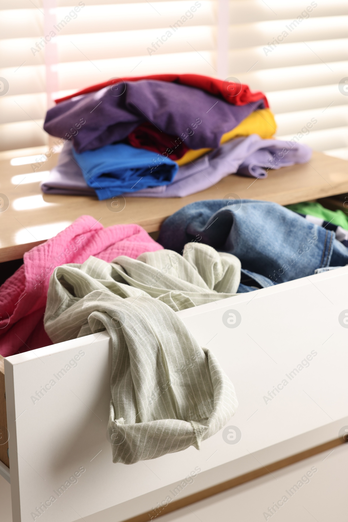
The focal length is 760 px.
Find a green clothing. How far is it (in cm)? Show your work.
Pixel: (151, 343)
Edges: (124, 255), (180, 450)
Apparent size = sqrt((180 - 124)**2 + (450 - 255)**2) = 203 px
Real size ~ 20.7 cm
Distance = focal length * real size / apparent size = 760 * 20.7 / 203 = 77.5 cm
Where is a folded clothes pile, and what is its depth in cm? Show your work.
Pixel: (162, 137)
Edges: (49, 133), (308, 148)
Apparent size = sqrt((308 - 49)**2 + (148 - 133)**2) = 259 px
Real size ~ 38.6 cm
Distance = focal length * real size / apparent size = 760 * 38.6 / 259 = 113.3 cm
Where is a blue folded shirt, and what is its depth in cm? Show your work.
Pixel: (124, 169)
Edges: (80, 168), (176, 170)
Apparent size = sqrt((176 - 80)**2 + (170 - 168)**2) = 96 px
Real size ~ 13.9 cm
Distance = focal length * real size / apparent size = 760 * 13.9 / 96 = 110.0 cm
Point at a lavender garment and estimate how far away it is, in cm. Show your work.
Pixel: (202, 167)
Edges: (41, 186), (310, 153)
Apparent size = sqrt((310 - 41)**2 + (186 - 153)**2) = 271 px
Real size ~ 41.9 cm
Distance = focal length * real size / apparent size = 760 * 41.9 / 271 = 117.5 cm
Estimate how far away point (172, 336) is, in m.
0.775
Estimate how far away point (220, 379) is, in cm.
76.5
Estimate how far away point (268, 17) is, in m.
1.501
